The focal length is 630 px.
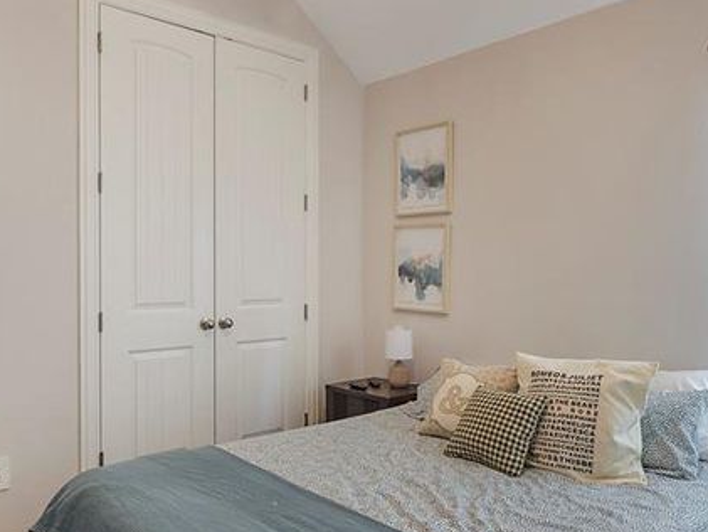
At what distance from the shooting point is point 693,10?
8.89 ft

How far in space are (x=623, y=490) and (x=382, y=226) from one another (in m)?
2.25

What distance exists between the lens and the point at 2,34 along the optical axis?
8.34ft

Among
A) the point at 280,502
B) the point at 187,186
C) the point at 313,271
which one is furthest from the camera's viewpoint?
the point at 313,271

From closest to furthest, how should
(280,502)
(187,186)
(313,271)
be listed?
(280,502) < (187,186) < (313,271)

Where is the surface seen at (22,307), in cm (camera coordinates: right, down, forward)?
(-142, 18, 258)

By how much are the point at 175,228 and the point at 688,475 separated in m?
2.38

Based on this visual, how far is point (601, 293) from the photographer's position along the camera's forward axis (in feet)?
9.67

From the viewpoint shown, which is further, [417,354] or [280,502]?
[417,354]

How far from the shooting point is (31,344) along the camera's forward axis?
2604 mm

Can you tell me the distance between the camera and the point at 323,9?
3675mm

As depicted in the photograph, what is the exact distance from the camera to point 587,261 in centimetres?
299

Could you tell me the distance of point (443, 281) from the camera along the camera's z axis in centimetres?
360

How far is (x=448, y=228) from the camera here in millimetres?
3574

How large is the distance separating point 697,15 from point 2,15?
2.87m

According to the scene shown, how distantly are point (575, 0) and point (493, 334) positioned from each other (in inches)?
64.5

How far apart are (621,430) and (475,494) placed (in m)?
0.59

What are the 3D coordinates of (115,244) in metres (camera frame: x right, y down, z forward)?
(-1.13, -0.10, 2.88)

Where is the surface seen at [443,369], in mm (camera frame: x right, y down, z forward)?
(407, 486, 2985)

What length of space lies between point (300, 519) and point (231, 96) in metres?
2.35

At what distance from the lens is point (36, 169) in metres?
2.63

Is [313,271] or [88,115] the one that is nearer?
[88,115]

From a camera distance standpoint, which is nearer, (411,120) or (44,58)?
(44,58)
